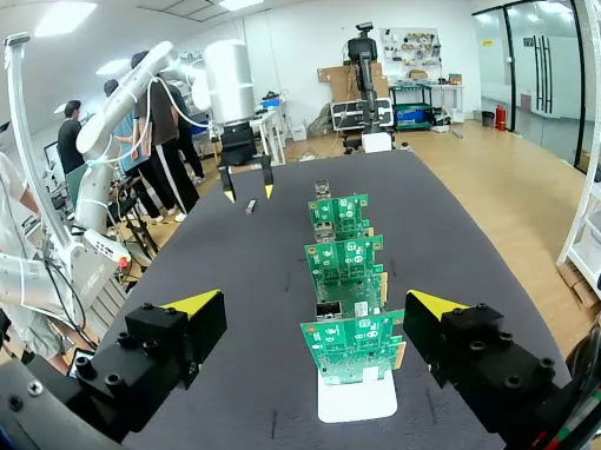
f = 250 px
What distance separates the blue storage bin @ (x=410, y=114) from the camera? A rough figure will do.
3526 mm
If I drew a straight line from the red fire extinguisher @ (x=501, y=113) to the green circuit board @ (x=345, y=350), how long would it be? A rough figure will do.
4555 mm
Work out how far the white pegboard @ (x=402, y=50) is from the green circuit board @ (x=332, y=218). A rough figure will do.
4197 mm
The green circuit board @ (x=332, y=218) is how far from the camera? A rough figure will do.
278 mm
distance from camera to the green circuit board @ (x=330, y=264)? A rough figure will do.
212 mm
